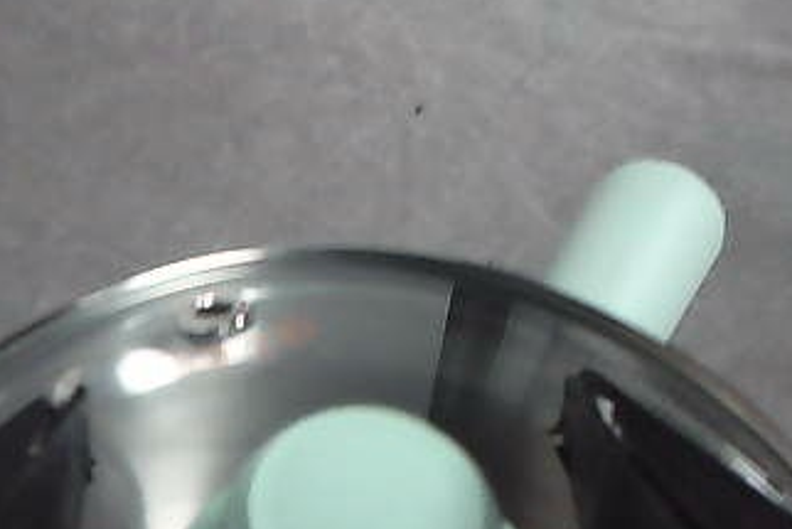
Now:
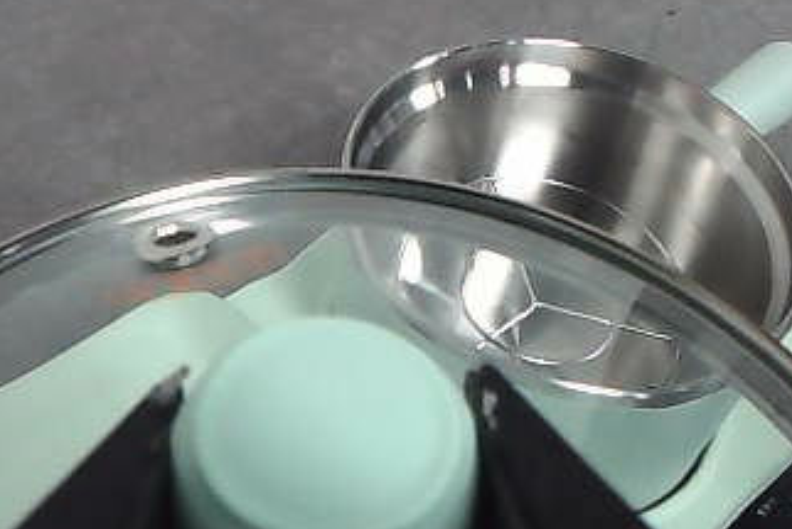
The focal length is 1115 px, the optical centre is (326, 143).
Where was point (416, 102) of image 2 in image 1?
out of view
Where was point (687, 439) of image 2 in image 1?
out of view
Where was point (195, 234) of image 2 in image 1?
moved
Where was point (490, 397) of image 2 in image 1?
on the gripper
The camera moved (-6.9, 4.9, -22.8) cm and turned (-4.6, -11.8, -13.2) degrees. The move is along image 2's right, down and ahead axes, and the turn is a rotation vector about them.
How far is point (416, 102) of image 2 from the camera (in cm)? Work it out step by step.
Same point in image 1: out of view, so can't triangulate
Depth by eye ≈ 39.8 cm
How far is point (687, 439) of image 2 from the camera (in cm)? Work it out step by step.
Same point in image 1: out of view, so can't triangulate
Depth by eye ≈ 36.9 cm
